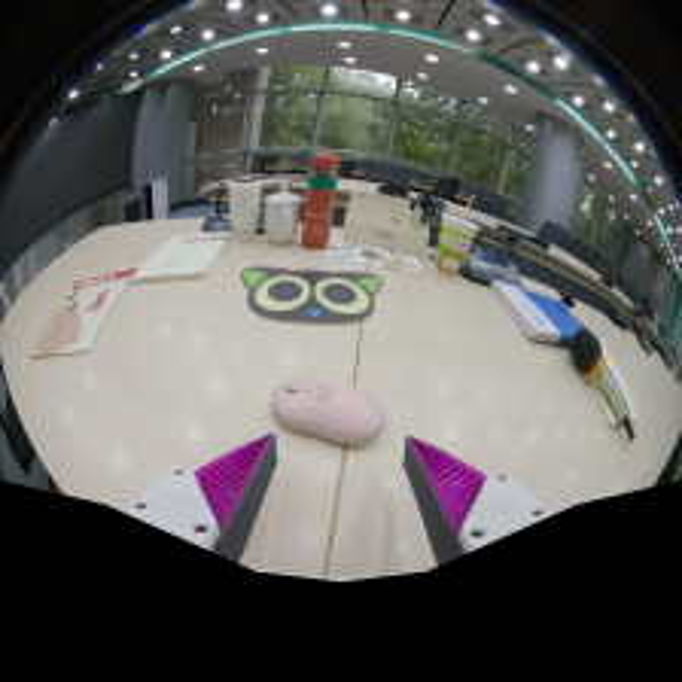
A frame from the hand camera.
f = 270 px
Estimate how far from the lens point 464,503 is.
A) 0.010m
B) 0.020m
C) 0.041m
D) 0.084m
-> D
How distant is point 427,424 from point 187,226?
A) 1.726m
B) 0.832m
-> B
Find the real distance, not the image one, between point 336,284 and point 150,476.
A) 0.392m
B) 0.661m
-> A
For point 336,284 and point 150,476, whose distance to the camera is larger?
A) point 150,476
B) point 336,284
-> B
